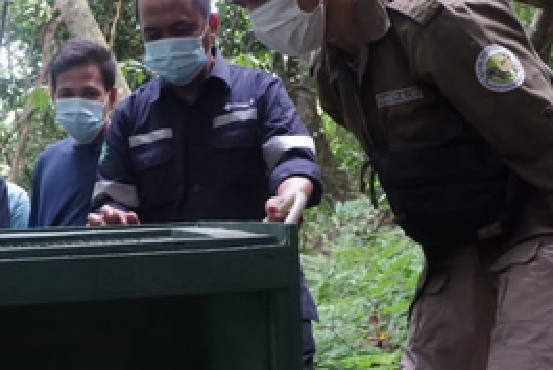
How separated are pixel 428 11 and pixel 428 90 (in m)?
0.17

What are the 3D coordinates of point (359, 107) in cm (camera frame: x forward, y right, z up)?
(229, 19, 17)

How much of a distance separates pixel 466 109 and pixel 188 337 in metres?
0.72

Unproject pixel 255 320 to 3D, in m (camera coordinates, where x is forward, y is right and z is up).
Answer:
(1.55, -0.03, -0.21)

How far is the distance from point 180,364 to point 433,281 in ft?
2.26

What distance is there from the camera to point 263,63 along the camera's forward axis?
8574mm

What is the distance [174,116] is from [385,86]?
3.06 feet

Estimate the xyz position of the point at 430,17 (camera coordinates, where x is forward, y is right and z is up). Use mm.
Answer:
(2082, 310, 335)

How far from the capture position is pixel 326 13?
88.3 inches

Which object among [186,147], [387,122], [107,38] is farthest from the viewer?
[107,38]

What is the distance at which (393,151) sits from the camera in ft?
7.32

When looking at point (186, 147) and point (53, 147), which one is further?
point (53, 147)

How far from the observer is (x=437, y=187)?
2170 millimetres

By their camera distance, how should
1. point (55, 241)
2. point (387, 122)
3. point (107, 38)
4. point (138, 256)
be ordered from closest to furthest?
point (138, 256) → point (55, 241) → point (387, 122) → point (107, 38)

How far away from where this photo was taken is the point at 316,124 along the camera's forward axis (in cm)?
887

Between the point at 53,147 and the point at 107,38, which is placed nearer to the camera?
the point at 53,147

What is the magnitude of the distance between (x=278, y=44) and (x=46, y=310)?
82 centimetres

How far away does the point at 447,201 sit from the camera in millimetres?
2163

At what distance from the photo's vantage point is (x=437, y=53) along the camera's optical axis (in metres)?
2.07

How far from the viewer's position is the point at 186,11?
2.97 metres

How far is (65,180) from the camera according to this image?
3.52 m

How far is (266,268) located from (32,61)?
8586 mm

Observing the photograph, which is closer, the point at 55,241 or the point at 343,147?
the point at 55,241
